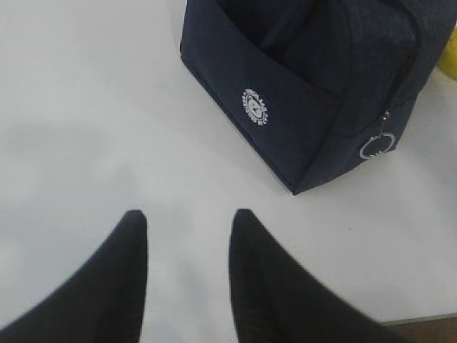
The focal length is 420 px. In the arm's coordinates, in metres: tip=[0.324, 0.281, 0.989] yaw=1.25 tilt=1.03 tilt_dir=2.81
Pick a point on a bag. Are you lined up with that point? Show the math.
Bag: pixel (310, 47)
Going straight down, the gripper lands: below the picture
Error right in the picture ≈ 0.087 m
Error up in the picture ≈ 0.180 m
Picture right, in the arm's axes = (cos(yaw), sin(yaw)) = (cos(1.25), sin(1.25)) = (0.315, 0.949)
Picture up, in the arm's axes = (-sin(yaw), cos(yaw)) = (-0.949, 0.315)
Move = error right * picture right + error up * picture up = 0.087 * (0.315, 0.949) + 0.180 * (-0.949, 0.315) = (-0.143, 0.139) m
Goal = tip + move = (0.324, 0.281) + (-0.143, 0.139) = (0.181, 0.420) m
Distance to move = sqrt((-0.143)^2 + 0.139^2) = 0.199 m
Lined up (within 0.02 m)? 0.199 >= 0.02, so no
